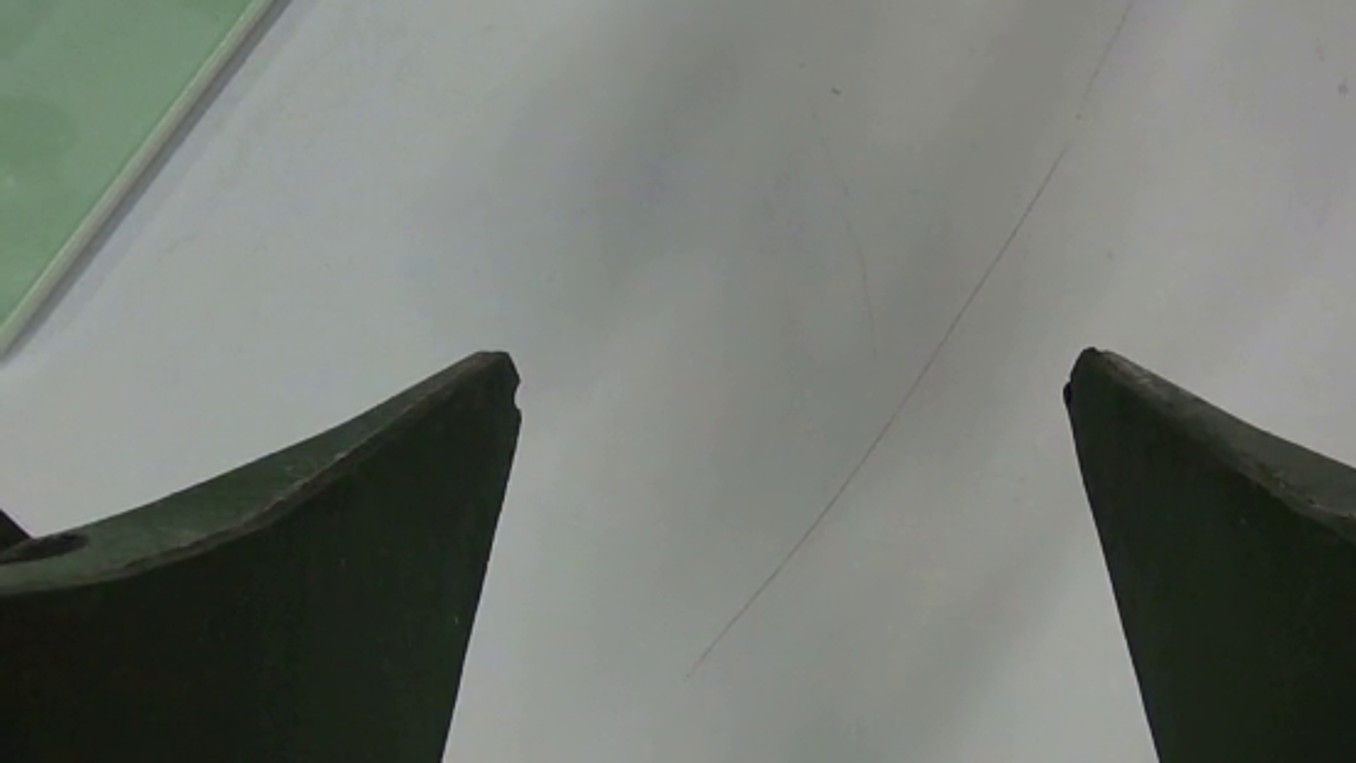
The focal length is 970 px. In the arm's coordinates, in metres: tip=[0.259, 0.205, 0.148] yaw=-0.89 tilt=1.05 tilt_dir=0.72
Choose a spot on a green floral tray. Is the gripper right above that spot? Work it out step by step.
Green floral tray: pixel (124, 23)
Going straight down, the gripper lands at: (826, 392)
Error right in the image ≈ -0.220 m
Error up in the image ≈ 0.116 m
Image right, in the arm's axes = (cos(yaw), sin(yaw)) = (cos(-0.89), sin(-0.89)) = (0.629, -0.777)
Image up, in the arm's axes = (-sin(yaw), cos(yaw)) = (0.777, 0.629)
Move = error right × image right + error up × image up = -0.220 × (0.629, -0.777) + 0.116 × (0.777, 0.629) = (-0.048, 0.244) m
New position = tip + move = (0.259, 0.205) + (-0.048, 0.244) = (0.211, 0.449) m
Length of the move = √((-0.048)² + 0.244²) = 0.249 m
Lined up (within 0.02 m)? 0.249 ≥ 0.02, so no
